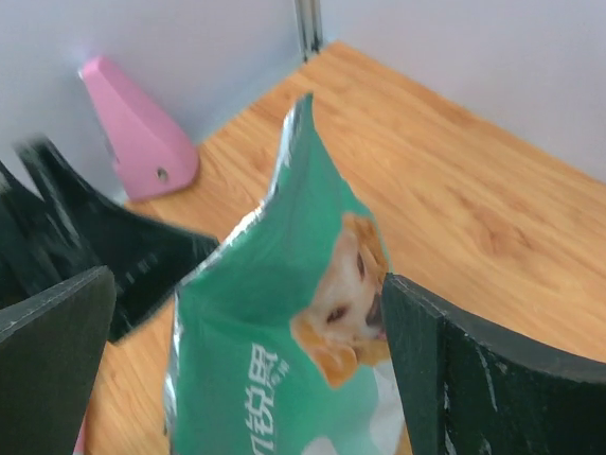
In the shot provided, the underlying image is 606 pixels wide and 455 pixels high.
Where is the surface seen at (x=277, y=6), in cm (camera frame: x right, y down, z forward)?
(-4.4, -36.7, 75.1)

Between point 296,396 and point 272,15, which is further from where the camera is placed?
point 272,15

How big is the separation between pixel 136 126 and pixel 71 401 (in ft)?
1.764

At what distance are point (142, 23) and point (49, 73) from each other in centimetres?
14.1

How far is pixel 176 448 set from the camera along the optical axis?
143mm

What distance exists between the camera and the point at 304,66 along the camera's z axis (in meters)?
0.792

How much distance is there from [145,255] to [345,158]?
48.5cm

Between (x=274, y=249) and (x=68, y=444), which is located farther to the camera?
(x=274, y=249)

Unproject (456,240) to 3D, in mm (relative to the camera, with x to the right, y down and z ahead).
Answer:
(192, 16, 593)

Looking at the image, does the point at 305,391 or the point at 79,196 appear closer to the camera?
the point at 79,196

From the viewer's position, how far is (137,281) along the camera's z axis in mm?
225

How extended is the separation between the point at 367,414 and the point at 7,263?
0.761 feet

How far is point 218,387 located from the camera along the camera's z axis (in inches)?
7.53

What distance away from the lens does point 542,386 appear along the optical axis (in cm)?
6.6

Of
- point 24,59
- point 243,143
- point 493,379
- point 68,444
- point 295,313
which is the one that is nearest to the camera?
point 493,379

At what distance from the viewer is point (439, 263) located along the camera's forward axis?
57.9 centimetres

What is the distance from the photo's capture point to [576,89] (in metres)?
0.557

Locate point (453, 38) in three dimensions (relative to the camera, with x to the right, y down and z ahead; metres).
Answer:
(0.204, -0.257, 0.634)

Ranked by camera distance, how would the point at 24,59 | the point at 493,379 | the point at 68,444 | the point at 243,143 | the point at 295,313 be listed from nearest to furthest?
the point at 493,379 → the point at 68,444 → the point at 295,313 → the point at 24,59 → the point at 243,143

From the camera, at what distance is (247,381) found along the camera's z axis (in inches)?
8.37

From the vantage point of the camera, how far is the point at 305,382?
25.3cm

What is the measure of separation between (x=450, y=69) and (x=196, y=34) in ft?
1.237

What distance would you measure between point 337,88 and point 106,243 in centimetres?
61.0
